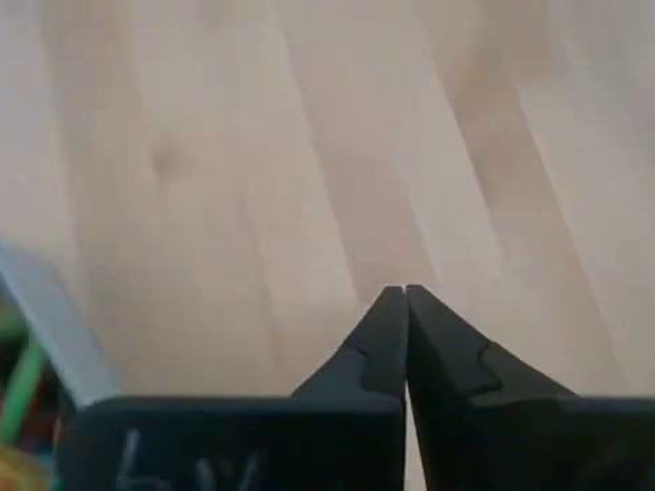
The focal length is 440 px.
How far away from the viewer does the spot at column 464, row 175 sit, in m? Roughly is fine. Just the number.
0.27
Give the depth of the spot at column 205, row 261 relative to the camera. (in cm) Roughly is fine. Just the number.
25
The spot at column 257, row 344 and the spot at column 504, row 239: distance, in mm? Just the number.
157
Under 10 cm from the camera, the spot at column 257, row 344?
no
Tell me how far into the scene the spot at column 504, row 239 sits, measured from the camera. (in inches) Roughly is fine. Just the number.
10
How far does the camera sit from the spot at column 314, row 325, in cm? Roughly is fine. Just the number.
24
